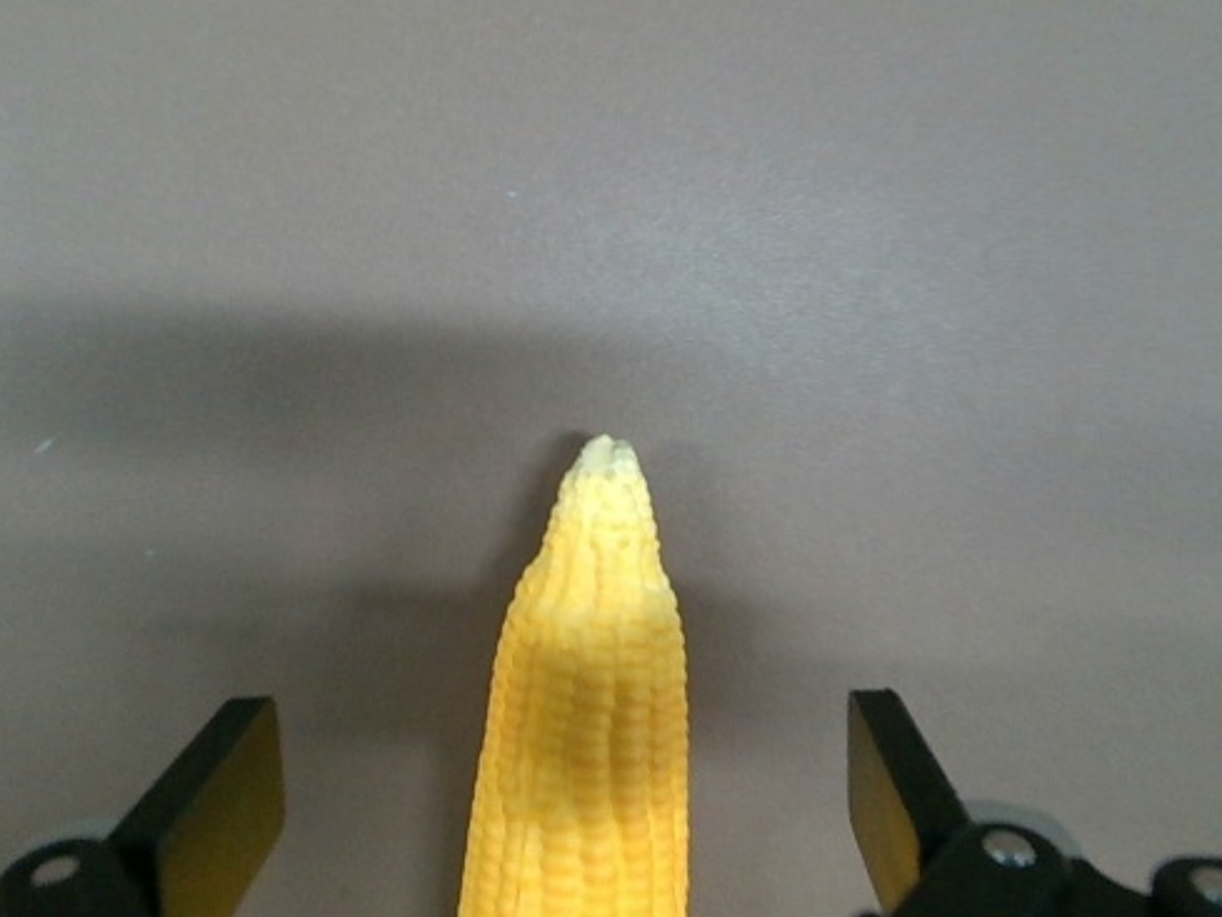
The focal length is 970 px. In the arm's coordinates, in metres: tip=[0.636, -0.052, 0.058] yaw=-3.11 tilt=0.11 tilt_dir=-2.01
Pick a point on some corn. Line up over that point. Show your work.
Corn: pixel (578, 818)
Going straight down, the gripper lands at: (568, 679)
Gap right in the image ≈ 0.001 m
Gap up in the image ≈ -0.025 m
Image right, in the arm's axes = (cos(yaw), sin(yaw)) = (cos(-3.11), sin(-3.11)) = (-1.000, -0.032)
Image up, in the arm's axes = (-sin(yaw), cos(yaw)) = (0.032, -1.000)
Move = gap right × image right + gap up × image up = 0.001 × (-1.000, -0.032) + (-0.025) × (0.032, -1.000) = (-0.002, 0.025) m
New position = tip + move = (0.636, -0.052) + (-0.002, 0.025) = (0.634, -0.027) m
Length of the move = √((-0.002)² + 0.025²) = 0.025 m
Lined up before the move (within 0.02 m)? 0.025 ≥ 0.02, so no
